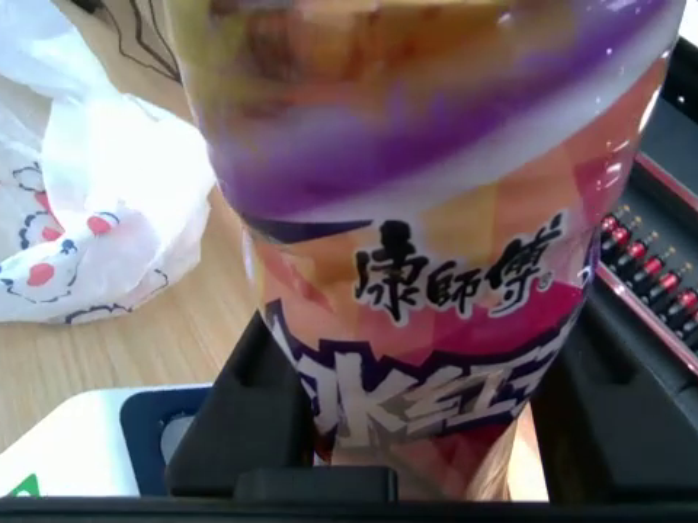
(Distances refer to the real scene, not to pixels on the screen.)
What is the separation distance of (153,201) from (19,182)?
0.084 m

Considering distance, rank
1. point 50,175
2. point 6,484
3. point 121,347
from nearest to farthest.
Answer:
point 6,484
point 121,347
point 50,175

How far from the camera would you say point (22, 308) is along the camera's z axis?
8.44 inches

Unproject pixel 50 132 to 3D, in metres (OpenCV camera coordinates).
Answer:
(-0.218, -0.094, 0.363)

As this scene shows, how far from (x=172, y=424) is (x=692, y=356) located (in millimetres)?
1926

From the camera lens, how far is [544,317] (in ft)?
0.225

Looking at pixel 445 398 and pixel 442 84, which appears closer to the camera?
pixel 442 84

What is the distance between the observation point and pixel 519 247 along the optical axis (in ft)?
0.194

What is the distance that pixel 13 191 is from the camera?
0.305 metres

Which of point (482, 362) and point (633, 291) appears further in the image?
point (633, 291)

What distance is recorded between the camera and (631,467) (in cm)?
6.4

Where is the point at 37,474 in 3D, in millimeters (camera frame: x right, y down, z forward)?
(-103, 71, 164)

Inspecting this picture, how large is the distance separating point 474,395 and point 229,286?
351 mm

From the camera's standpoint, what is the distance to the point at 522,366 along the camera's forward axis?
0.074 metres

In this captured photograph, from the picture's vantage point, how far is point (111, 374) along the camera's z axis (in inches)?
10.06

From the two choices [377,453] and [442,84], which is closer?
[442,84]

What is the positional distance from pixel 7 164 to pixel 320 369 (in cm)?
33.3

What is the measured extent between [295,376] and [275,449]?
1.5cm

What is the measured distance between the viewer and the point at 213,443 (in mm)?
73

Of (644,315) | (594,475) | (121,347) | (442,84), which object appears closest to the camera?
(442,84)

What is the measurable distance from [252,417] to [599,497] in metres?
0.054

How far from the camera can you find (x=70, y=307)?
0.795ft

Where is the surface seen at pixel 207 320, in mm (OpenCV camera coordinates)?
(-101, 43, 350)
